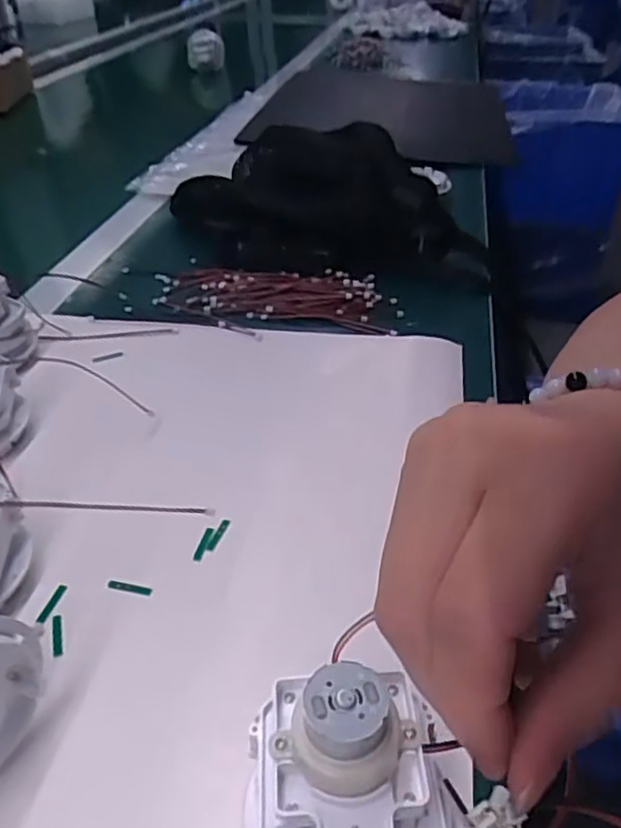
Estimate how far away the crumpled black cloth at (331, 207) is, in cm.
60.4
